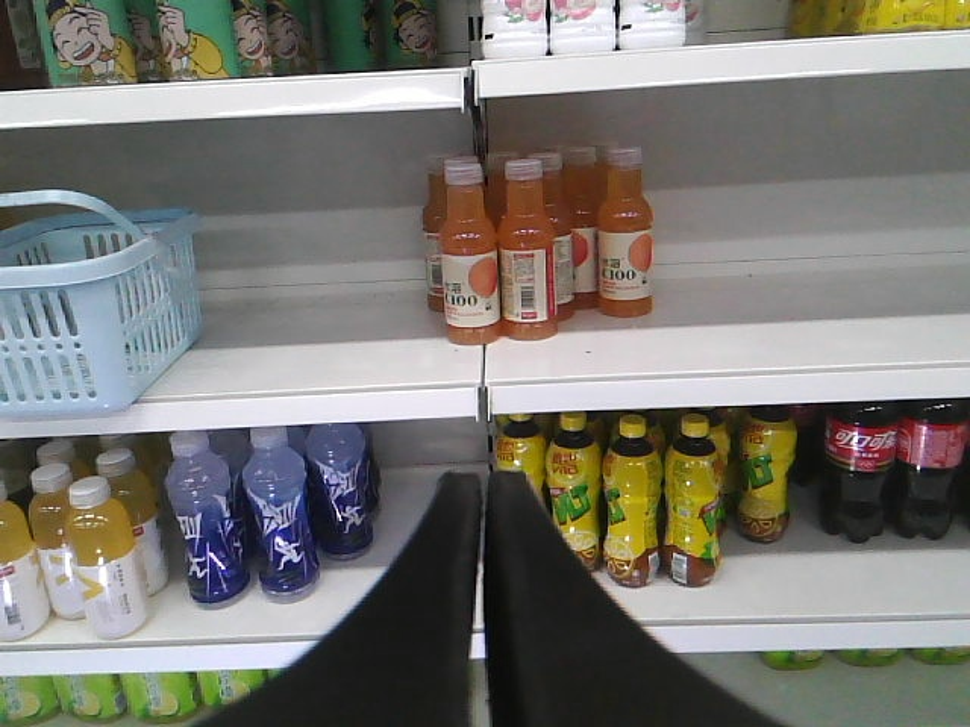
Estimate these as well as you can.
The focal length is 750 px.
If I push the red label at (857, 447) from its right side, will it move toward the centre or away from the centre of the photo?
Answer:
Toward the centre
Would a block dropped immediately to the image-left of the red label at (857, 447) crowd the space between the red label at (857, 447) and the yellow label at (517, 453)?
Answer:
Yes
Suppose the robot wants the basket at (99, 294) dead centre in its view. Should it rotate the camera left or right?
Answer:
Left
